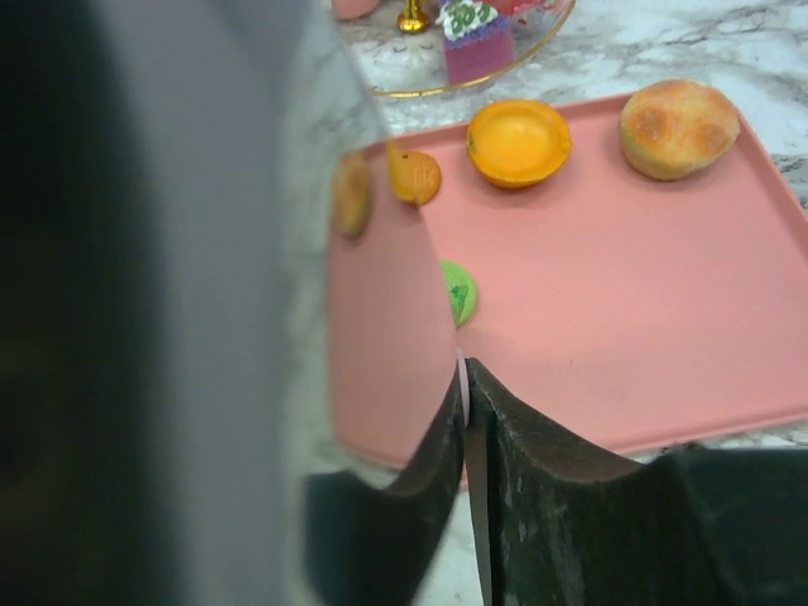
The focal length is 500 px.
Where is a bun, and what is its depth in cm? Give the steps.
Location: (679, 125)
Endpoints: (623, 150), (730, 103)
Apparent size = sqrt((730 - 623)^2 + (150 - 103)^2) = 117 px
Actual size ≈ 6.5 cm
Depth = focal length * actual size / apparent size = 500 * 6.5 / 117 = 27.8 cm
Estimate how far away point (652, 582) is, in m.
0.038
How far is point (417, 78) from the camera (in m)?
0.364
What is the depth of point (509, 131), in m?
0.301
